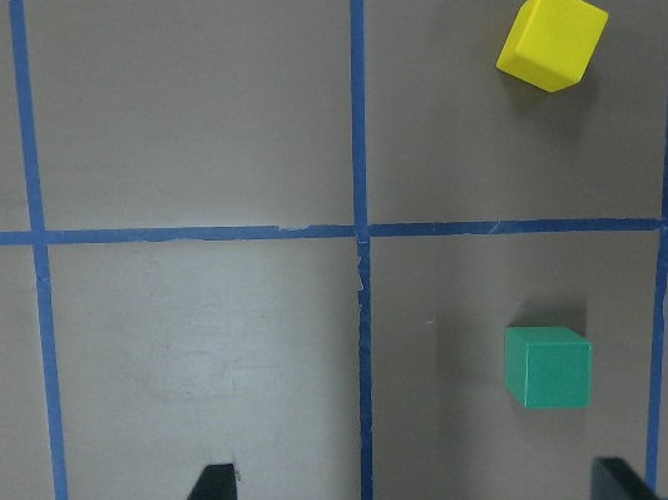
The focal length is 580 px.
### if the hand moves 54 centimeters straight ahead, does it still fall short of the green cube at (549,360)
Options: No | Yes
No

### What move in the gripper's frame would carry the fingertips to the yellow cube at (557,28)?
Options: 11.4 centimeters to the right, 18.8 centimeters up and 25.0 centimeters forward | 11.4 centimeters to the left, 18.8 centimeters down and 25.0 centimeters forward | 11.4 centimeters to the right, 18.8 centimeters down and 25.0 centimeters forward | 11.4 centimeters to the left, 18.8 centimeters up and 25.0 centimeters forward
11.4 centimeters to the right, 18.8 centimeters up and 25.0 centimeters forward

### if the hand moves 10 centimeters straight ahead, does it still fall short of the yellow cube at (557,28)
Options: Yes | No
Yes

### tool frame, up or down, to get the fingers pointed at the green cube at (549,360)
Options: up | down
down

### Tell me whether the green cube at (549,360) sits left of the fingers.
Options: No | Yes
No

